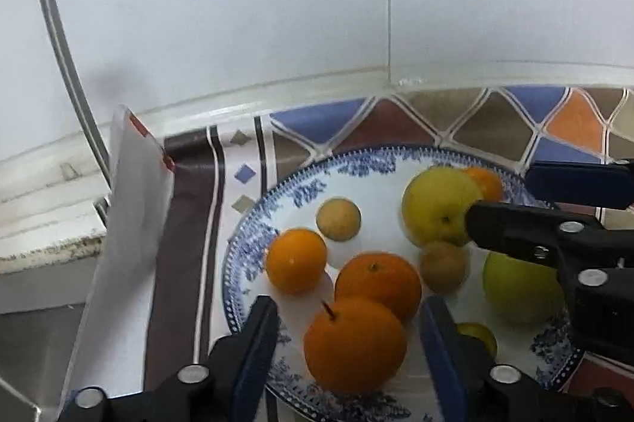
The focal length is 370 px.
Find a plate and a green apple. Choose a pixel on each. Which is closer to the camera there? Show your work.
Plate: pixel (401, 413), depth: about 14.0 cm
Green apple: pixel (437, 197), depth: about 19.9 cm
Depths: 14.0 < 19.9
Closer: plate
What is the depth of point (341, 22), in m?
0.270
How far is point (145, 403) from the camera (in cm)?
7.2
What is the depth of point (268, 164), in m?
0.298
